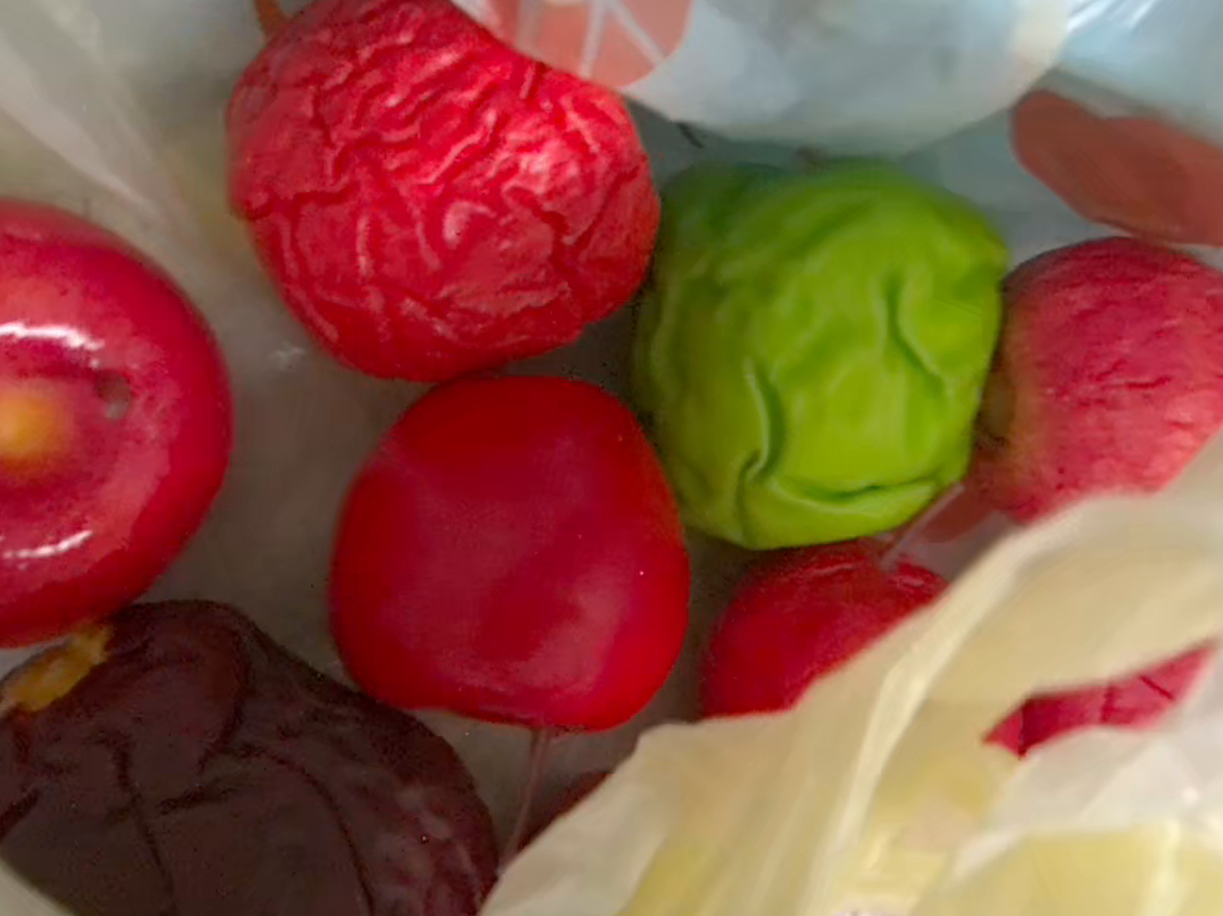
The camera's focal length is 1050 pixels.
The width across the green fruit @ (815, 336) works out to 5.7 centimetres.
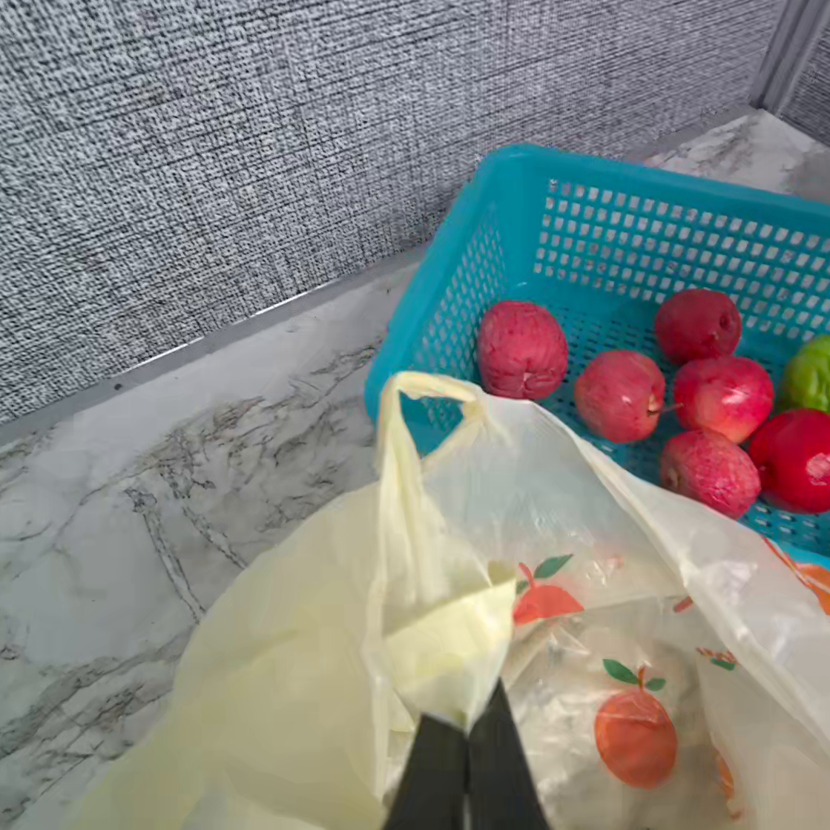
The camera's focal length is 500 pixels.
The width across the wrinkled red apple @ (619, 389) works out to 5.7 centimetres.
